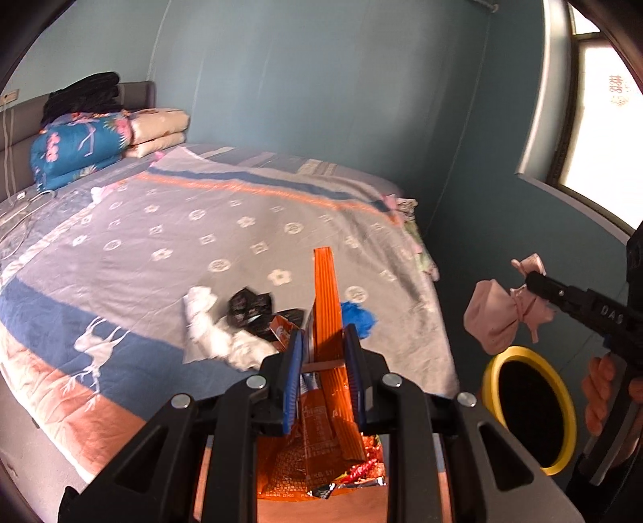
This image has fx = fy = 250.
(1) depth from camera for the bed located at [200, 225]
Give it in centimetres. Reply in plain English.
Solution: The depth is 58.7cm.
(2) How far is the black wrapper located at [249, 305] away from the bed located at [200, 225]? Give it in centimetres. Reply in plain English.
Solution: Roughly 34.4cm.
(3) Give me the depth of the tied pink plastic bag located at [496, 317]. Give it in centimetres. Reply in plain English.
Solution: Depth: 16.8cm.
(4) At what distance from the camera does the blue scrap located at [357, 316] appear? Give it in centimetres. Reply in plain English.
Solution: That's 40.8cm.
(5) What's the distance to the orange snack bag located at [328, 305] from the camera position? Give it in centimetres. Reply in plain English.
Solution: Somewhere near 13.6cm.
